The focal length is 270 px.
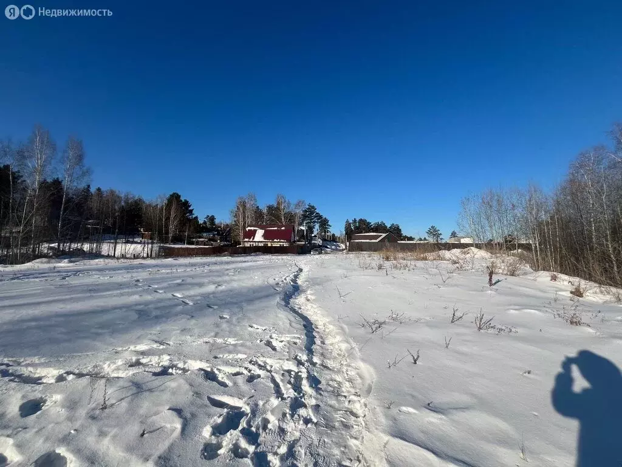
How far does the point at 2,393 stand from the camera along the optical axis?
7.18ft

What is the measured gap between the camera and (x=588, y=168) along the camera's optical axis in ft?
43.0

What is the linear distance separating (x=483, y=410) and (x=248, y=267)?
12.5m

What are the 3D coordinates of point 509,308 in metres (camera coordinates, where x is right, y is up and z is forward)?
(3.82, -1.44, 5.22)

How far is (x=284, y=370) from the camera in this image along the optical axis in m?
2.99

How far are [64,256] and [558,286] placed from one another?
29128 mm

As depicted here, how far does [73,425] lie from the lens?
1.86 meters

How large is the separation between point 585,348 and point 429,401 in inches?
93.7

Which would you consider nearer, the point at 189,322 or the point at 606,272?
the point at 189,322

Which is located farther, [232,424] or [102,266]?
[102,266]

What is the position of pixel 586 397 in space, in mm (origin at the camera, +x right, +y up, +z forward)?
(2357, -1400, 2320)

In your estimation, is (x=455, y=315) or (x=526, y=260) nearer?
(x=455, y=315)

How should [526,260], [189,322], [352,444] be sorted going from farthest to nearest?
[526,260]
[189,322]
[352,444]

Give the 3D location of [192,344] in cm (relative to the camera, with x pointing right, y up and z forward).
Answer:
(-151, -142, 346)

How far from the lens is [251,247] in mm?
36938

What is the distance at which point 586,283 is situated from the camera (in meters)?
8.84

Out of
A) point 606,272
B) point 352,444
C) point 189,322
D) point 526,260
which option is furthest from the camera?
point 526,260

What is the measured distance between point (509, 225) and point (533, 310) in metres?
26.3

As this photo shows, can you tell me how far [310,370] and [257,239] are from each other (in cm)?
4350

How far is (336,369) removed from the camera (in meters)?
3.12

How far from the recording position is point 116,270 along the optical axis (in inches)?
438

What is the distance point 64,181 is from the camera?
70.1ft

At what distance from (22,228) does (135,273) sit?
15.2 m
